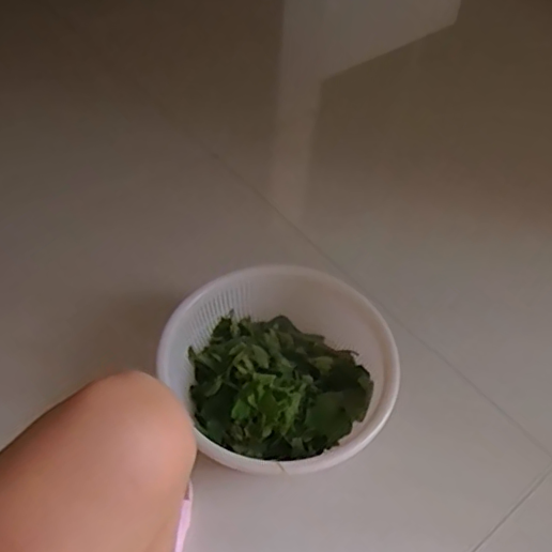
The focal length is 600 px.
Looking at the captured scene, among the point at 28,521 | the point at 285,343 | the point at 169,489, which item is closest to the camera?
the point at 28,521

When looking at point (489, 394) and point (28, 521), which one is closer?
point (28, 521)

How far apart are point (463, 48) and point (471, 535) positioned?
1852 millimetres

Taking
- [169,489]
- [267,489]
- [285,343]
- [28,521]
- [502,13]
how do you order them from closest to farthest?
1. [28,521]
2. [169,489]
3. [267,489]
4. [285,343]
5. [502,13]

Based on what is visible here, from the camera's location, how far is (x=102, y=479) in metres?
0.319

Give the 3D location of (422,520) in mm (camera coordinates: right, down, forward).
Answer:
(179, 300, 731)

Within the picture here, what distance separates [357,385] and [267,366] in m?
0.122

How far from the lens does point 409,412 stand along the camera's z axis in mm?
830

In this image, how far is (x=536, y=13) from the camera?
184.8cm

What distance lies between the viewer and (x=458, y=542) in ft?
2.351

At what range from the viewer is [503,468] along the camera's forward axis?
789 mm

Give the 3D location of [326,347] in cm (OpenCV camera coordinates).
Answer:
(7.4, 10.4, 87.0)

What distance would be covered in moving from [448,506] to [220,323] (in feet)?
1.266

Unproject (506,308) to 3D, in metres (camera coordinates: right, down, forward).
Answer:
(0.426, 0.060, 1.106)

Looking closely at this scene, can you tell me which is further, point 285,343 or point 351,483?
point 285,343

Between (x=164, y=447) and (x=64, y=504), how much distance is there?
0.059m

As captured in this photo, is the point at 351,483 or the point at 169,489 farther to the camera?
the point at 351,483

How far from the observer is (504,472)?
30.90 inches

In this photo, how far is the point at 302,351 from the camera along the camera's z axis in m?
0.843

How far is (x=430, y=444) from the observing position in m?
0.802

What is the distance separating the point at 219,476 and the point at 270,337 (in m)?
0.201

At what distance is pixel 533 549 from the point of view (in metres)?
0.717

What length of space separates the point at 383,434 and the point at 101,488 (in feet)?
1.791
